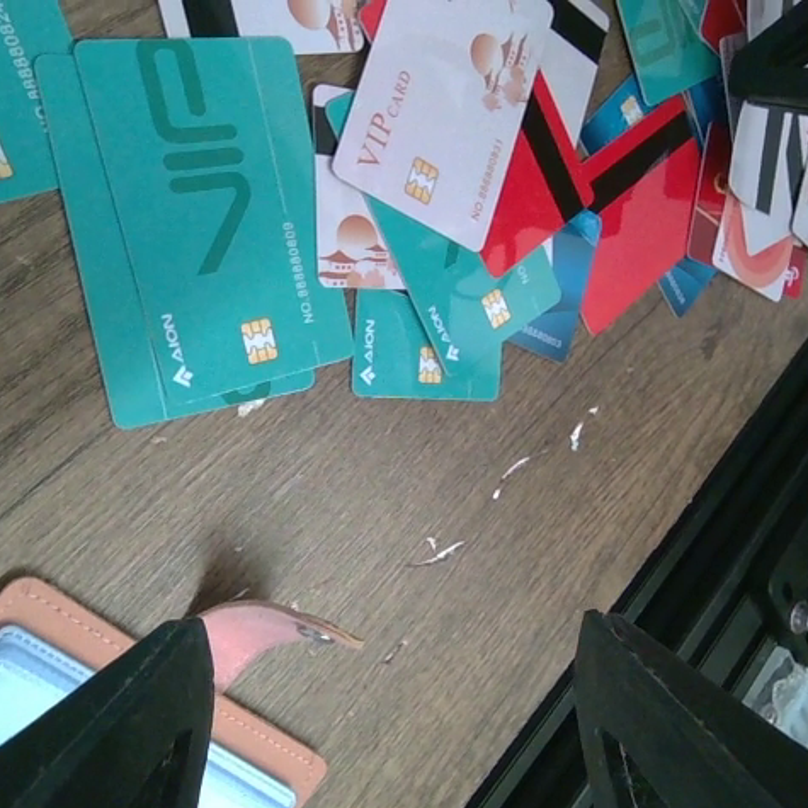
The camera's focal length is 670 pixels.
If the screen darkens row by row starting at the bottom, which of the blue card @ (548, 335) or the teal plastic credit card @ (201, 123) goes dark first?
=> The blue card.
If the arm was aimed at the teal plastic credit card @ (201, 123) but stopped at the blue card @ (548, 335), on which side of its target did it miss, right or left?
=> Right.
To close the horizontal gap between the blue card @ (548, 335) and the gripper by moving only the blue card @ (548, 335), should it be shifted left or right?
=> Left.
